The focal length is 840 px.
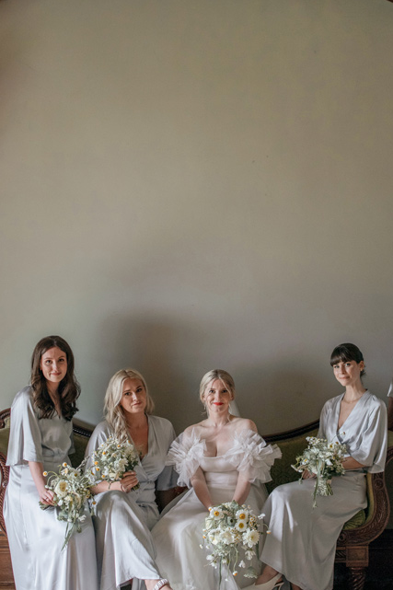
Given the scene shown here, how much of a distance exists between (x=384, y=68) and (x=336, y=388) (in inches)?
86.5

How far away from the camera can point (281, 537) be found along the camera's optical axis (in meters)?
4.62

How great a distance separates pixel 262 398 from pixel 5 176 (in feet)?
7.45

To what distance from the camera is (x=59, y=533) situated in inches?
178

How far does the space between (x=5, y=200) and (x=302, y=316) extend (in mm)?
2138

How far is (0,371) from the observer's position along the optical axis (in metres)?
5.58

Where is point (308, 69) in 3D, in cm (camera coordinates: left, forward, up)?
(-76, 567, 153)

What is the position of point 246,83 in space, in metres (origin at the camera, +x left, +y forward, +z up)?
(-0.34, 5.65, 1.43)

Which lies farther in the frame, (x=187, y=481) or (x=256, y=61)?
(x=256, y=61)

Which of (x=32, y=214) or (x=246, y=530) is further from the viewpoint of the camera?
(x=32, y=214)

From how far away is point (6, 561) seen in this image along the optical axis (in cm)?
543

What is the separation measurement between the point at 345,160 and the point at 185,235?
1195mm

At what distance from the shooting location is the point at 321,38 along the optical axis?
5.68 m

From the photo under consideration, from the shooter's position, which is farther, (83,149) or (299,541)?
(83,149)

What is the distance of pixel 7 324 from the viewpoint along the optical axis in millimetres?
5584

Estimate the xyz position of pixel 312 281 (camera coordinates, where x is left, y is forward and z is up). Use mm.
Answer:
(-779, 5626, 93)

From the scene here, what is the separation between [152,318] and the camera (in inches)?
221

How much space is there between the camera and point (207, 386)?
4881 mm

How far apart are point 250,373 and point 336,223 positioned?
1162mm

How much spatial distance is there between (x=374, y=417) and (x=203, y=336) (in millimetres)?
1298

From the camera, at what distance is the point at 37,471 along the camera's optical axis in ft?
15.4
